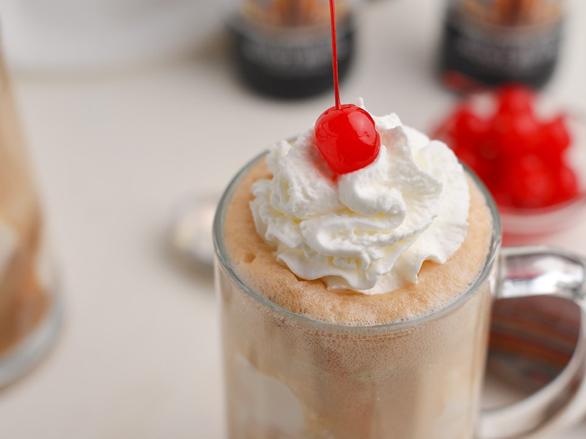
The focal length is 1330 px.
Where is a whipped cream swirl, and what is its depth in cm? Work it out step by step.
Position in the image: (364, 210)
Endpoints: (255, 219), (467, 201)
Size in pixels = √((467 − 255)² + (219 − 201)²) = 213 px
True size ≈ 5.4 cm
Distance from the camera = focal length × true size ÷ size in pixels = 1330 × 5.4 ÷ 213 = 33.7 cm
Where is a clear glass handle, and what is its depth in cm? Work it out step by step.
Position in the image: (585, 354)
Endpoints: (540, 431), (572, 255)
Size in pixels = √((572 − 540)² + (431 − 255)²) = 179 px
True size ≈ 5.4 cm
Distance from the camera = focal length × true size ÷ size in pixels = 1330 × 5.4 ÷ 179 = 40.1 cm
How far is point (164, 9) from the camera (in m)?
0.631
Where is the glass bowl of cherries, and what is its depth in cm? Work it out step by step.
Position in the image: (529, 159)
Endpoints: (463, 101), (585, 210)
Size in pixels = √((585 − 463)² + (210 − 101)²) = 164 px
True size ≈ 6.7 cm
Distance from the camera = focal length × true size ÷ size in pixels = 1330 × 6.7 ÷ 164 = 54.3 cm
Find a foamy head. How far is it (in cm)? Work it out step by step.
Position in the image: (347, 303)
Endpoints: (219, 252), (482, 276)
Size in pixels = √((482 − 219)² + (276 − 252)²) = 264 px
True size ≈ 6.7 cm
Distance from the camera = focal length × true size ÷ size in pixels = 1330 × 6.7 ÷ 264 = 33.8 cm
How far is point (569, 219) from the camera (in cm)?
53.2
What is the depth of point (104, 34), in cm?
62.2
